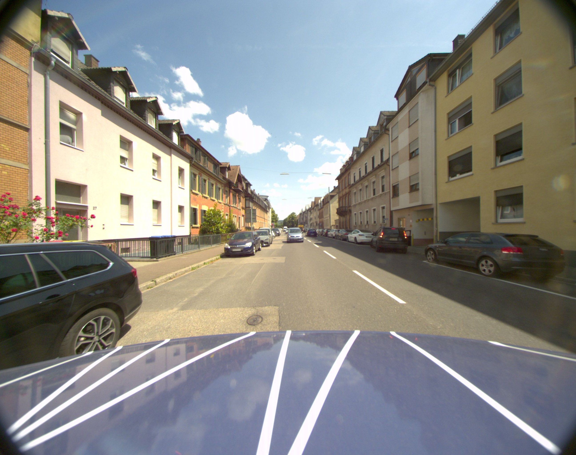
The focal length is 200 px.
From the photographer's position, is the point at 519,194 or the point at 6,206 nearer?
the point at 6,206

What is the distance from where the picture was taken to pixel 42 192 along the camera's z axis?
7.33 m

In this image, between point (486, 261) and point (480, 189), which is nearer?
point (486, 261)

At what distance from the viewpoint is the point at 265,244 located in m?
17.3

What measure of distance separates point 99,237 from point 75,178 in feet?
8.88

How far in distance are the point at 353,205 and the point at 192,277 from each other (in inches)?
1140

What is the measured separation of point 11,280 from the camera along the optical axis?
1831 mm

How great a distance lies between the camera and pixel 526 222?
28.5ft

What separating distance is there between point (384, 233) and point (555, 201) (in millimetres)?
6496

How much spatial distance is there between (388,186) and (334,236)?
449 inches

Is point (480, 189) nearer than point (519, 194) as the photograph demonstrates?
No

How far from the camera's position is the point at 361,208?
95.3 feet

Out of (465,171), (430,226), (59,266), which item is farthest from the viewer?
(430,226)

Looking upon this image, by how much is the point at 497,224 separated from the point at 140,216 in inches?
763

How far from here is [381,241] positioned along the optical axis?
12.4m

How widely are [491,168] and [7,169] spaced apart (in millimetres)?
19632

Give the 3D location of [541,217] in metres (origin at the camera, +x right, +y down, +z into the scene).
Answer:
(10.18, -0.48, 8.14)

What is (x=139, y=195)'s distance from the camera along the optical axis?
479 inches

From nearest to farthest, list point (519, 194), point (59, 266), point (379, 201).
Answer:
point (59, 266), point (519, 194), point (379, 201)

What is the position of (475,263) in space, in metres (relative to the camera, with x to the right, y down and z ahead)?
(6.23, 1.12, 6.76)

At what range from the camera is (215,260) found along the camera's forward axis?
35.1 feet

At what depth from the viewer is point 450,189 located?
12720 mm

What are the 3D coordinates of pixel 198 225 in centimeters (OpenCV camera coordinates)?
(-876, -38, 1950)
